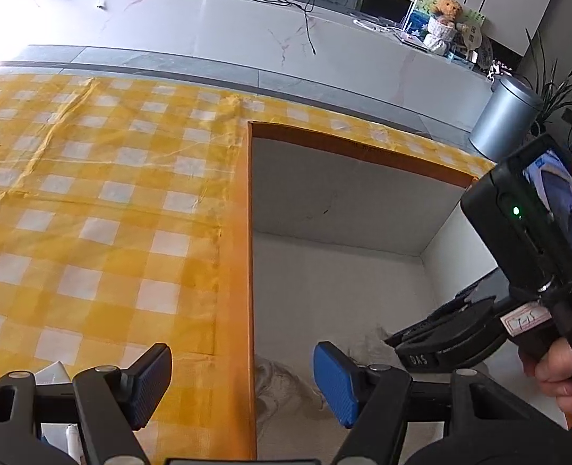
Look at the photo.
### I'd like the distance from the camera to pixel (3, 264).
264 millimetres

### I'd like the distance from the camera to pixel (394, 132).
603 millimetres

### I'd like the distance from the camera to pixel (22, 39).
1376 millimetres

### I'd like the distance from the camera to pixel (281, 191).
326 millimetres

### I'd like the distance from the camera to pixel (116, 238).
317 millimetres

